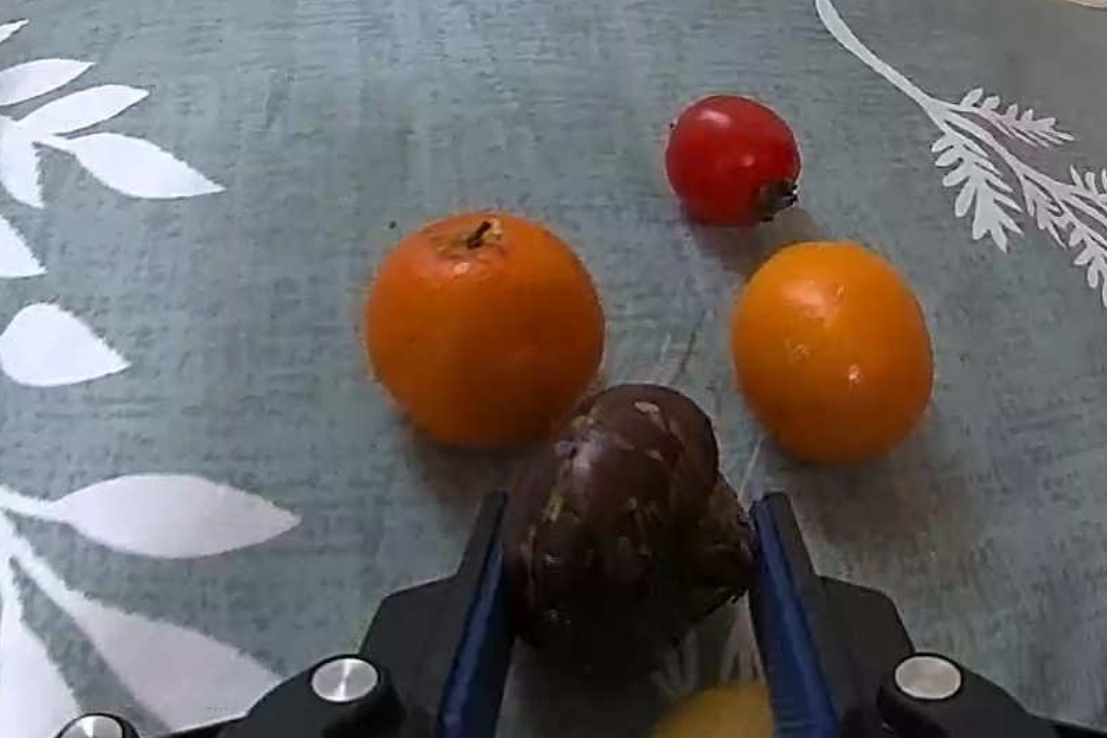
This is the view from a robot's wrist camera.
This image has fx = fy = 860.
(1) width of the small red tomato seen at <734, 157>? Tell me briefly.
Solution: About 2.9 centimetres, judging by the image.
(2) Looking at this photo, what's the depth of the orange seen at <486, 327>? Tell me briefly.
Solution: Around 12.8 centimetres.
